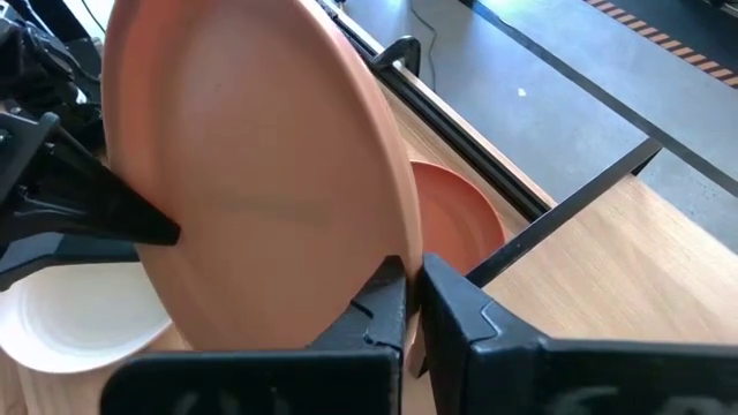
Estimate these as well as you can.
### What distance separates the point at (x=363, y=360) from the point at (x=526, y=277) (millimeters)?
Around 225 mm

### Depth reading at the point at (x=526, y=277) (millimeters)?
Around 236 mm

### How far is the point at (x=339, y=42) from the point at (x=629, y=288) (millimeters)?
Around 236 mm

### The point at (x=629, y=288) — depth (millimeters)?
Around 233 mm

